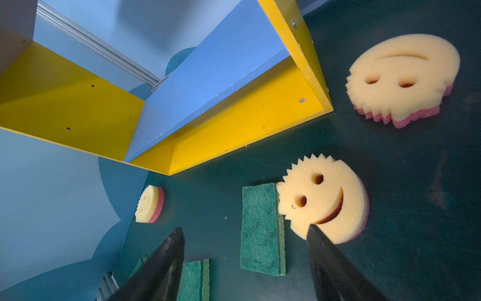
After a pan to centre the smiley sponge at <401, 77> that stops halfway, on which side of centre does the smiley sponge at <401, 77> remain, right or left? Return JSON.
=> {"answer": "right"}
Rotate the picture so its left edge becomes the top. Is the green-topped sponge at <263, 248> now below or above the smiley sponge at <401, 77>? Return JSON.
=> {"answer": "above"}
